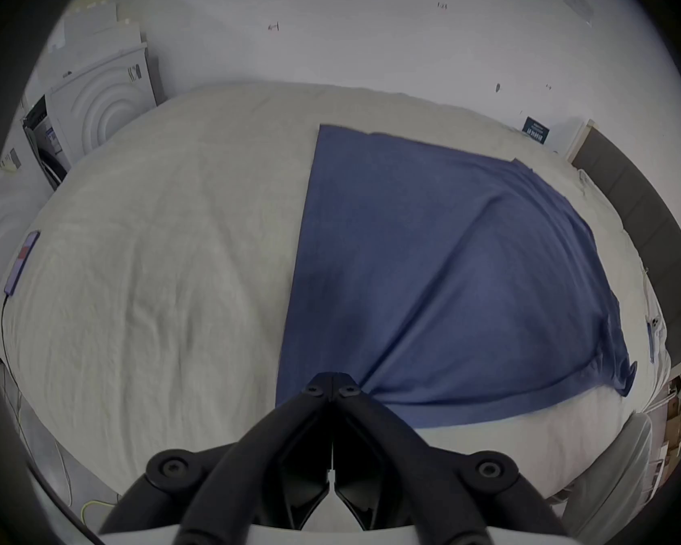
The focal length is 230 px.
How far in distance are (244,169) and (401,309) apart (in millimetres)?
279

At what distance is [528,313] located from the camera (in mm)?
213

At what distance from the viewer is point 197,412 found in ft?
0.442

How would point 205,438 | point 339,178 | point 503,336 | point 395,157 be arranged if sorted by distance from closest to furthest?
1. point 205,438
2. point 503,336
3. point 339,178
4. point 395,157

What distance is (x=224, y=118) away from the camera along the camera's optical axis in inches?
15.92

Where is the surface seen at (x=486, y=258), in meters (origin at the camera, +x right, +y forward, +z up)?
(0.183, 0.251, 0.018)

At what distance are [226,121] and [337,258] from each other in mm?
436

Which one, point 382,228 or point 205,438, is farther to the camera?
point 382,228

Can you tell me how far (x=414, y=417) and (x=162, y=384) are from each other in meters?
0.211

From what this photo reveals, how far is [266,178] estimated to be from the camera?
282 mm

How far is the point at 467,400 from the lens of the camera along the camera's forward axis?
0.536ft

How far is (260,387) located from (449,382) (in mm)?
157

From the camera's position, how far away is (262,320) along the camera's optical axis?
0.184m

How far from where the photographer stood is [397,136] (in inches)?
16.04

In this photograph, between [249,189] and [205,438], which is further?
[249,189]

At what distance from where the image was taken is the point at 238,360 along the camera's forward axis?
163 mm

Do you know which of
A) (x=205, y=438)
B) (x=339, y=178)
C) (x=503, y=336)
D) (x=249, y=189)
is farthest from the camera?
(x=339, y=178)

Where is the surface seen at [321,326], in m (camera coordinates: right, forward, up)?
(-0.016, 0.186, -0.044)

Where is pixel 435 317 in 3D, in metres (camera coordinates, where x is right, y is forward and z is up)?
(0.089, 0.201, -0.042)

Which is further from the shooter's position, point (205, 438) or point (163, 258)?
point (163, 258)

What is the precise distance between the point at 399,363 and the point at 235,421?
0.139 meters

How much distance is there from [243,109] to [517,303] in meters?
0.666

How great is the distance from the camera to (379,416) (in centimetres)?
7.0
